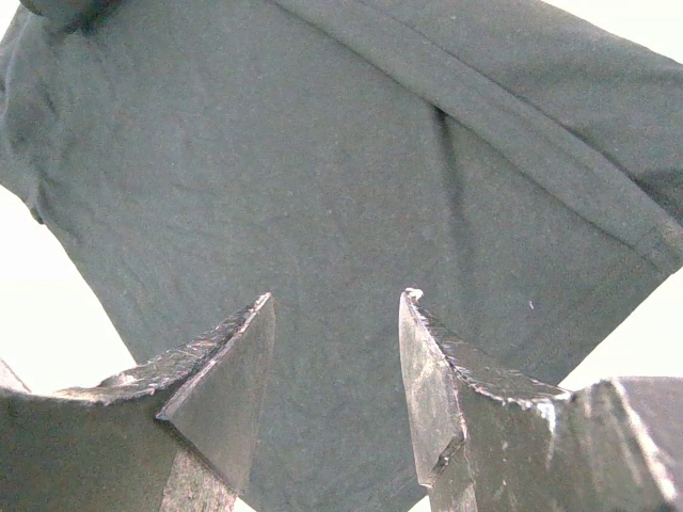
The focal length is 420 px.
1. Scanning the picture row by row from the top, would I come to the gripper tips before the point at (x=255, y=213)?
No.
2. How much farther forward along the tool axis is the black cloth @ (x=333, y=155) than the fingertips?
166 millimetres or so.
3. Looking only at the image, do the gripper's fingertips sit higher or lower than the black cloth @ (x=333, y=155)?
In the image, the gripper's fingertips appear lower than the black cloth @ (x=333, y=155).
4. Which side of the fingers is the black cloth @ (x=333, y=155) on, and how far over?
8 millimetres left, roughly.
